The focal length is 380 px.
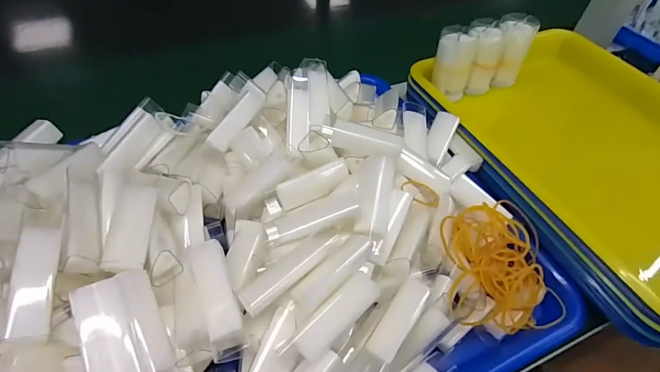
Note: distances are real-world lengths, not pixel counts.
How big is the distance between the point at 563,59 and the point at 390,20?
219.7 cm

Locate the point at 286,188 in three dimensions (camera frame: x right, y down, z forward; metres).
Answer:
(-0.032, 0.002, 0.281)

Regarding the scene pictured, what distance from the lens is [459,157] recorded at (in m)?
0.349

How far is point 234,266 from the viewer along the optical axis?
233 millimetres

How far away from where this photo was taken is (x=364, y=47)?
8.364 ft

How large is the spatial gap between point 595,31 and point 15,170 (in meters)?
0.684

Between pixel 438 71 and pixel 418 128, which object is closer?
pixel 418 128

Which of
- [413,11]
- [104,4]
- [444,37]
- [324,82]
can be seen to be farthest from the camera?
[413,11]

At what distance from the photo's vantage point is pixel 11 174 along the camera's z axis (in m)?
0.255

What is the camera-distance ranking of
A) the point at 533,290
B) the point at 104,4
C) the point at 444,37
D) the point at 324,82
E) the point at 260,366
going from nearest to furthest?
the point at 260,366, the point at 533,290, the point at 324,82, the point at 444,37, the point at 104,4

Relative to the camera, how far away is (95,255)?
0.708ft

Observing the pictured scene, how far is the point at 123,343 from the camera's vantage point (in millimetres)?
182

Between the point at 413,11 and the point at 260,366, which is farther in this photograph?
the point at 413,11

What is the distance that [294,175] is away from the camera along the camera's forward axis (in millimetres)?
287

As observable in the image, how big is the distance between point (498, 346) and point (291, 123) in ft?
0.744

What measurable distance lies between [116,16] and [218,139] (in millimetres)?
1835

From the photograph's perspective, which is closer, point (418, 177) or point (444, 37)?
point (418, 177)

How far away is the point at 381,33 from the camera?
8.254 ft

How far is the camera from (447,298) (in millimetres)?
262

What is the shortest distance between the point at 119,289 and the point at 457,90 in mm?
363

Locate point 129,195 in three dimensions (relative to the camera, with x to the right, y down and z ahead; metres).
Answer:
(-0.127, 0.006, 0.243)

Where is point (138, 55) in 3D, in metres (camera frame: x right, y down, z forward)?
(-0.940, -0.640, 1.886)

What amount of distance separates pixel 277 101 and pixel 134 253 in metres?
0.153
